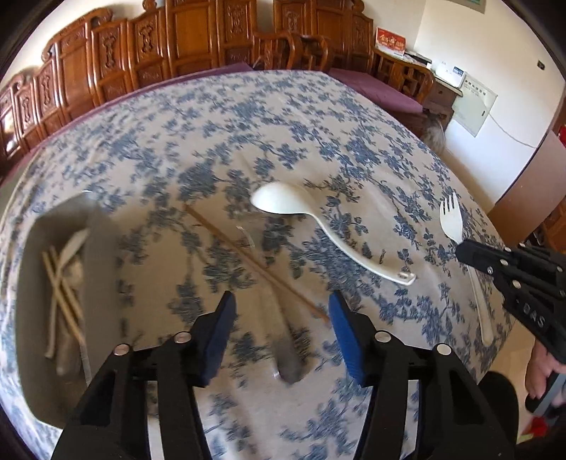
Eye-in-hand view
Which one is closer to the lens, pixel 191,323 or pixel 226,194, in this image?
pixel 191,323
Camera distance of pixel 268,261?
approximately 18.2cm
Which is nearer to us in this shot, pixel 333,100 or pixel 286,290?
pixel 286,290
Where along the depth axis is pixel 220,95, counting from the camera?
approximately 37.1cm
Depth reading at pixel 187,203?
approximately 20.8cm
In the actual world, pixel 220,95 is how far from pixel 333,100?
approximately 24.1cm
